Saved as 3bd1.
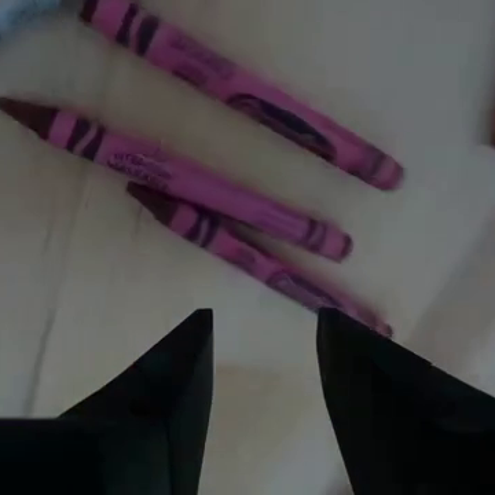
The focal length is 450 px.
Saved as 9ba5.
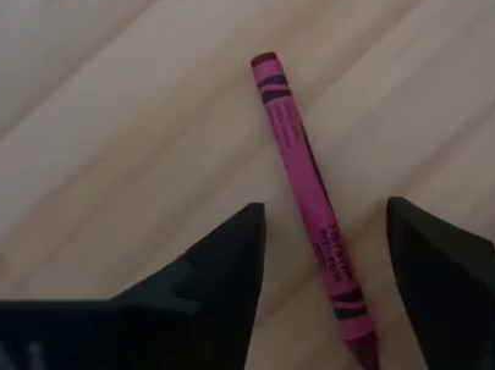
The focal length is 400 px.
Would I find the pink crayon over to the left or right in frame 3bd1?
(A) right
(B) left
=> (B) left
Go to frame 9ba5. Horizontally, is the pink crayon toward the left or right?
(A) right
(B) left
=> (A) right
